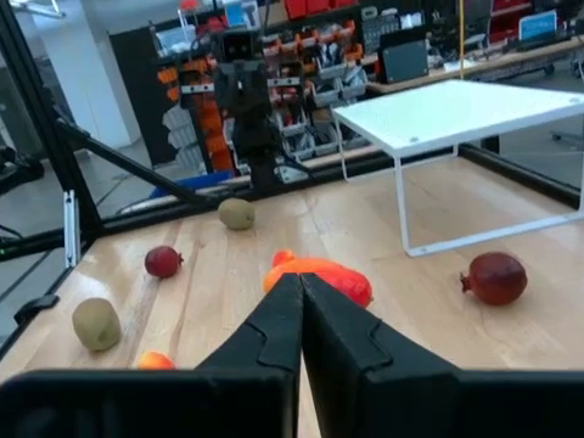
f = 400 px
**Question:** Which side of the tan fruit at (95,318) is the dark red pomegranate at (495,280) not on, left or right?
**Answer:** left

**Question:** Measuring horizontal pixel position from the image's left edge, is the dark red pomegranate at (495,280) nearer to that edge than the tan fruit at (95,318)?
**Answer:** no

